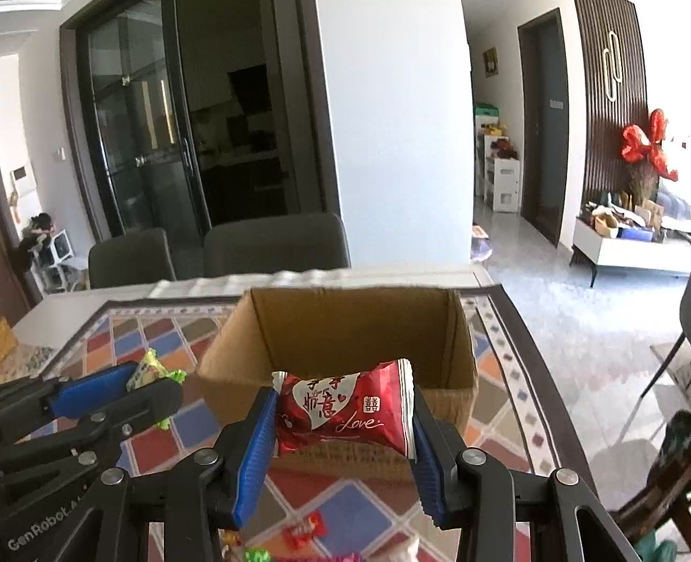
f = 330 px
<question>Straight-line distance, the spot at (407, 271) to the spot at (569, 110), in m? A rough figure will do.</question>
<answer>I'd say 2.34m.</answer>
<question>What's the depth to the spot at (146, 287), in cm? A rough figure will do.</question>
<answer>78cm, roughly.</answer>
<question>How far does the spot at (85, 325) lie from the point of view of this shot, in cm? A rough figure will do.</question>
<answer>64cm or so.</answer>
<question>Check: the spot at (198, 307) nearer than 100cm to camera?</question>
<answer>Yes.</answer>
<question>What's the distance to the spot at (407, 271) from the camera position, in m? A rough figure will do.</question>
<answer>Estimated at 0.70m.</answer>
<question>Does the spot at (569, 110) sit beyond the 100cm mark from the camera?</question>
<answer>Yes.</answer>
